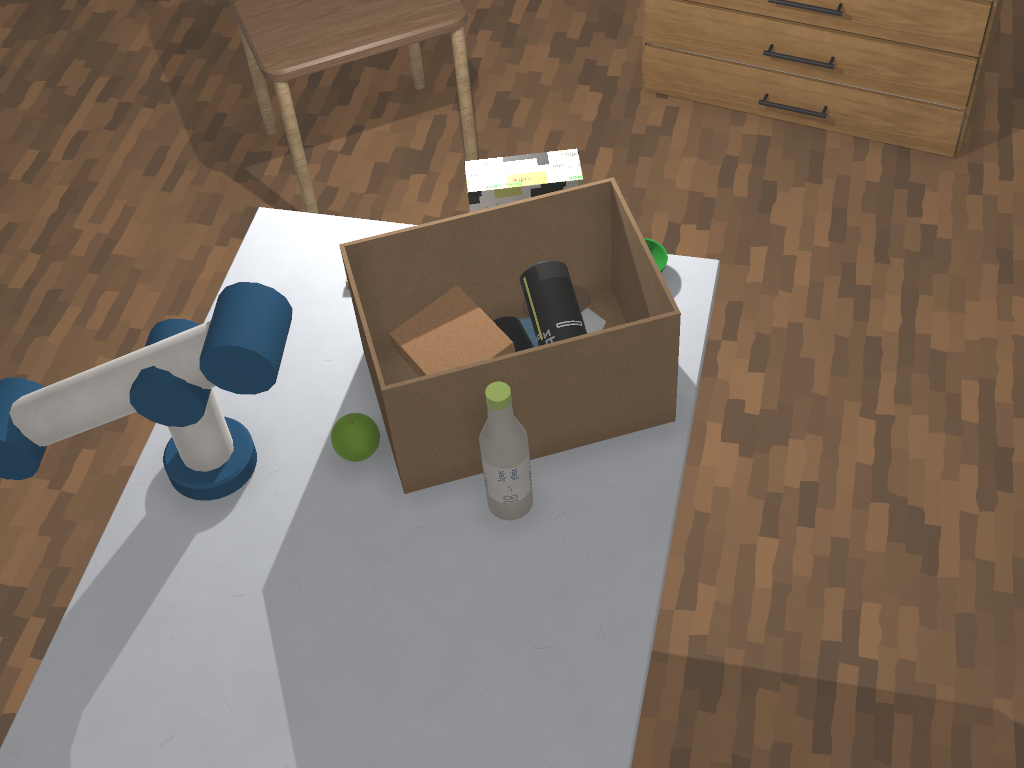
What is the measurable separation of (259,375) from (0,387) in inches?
16.16

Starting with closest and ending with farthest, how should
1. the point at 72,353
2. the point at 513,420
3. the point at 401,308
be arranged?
the point at 513,420
the point at 401,308
the point at 72,353

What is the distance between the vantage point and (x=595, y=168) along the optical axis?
3150 millimetres

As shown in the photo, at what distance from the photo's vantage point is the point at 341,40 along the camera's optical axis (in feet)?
9.055

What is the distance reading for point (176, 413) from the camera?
1691 mm

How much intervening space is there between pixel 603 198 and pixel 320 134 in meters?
1.573

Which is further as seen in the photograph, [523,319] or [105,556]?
[523,319]

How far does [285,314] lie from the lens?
1.649m

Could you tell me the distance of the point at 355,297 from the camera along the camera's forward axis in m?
1.741

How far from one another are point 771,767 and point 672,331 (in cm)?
88.9

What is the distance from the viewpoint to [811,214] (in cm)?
301.3

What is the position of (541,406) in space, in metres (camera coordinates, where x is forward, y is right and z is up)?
(1.754, 0.038, -0.029)

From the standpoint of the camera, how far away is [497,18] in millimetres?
3528

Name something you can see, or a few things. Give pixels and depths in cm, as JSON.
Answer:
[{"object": "bottle", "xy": [505, 457], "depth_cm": 167.0}, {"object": "can", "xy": [551, 302], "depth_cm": 178.1}]

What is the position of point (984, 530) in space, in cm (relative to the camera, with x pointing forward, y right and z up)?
(248.3, 85.6, -26.6)

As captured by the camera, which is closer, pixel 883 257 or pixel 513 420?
pixel 513 420

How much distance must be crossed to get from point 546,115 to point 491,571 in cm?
178.2

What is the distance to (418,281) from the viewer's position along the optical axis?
6.195 feet
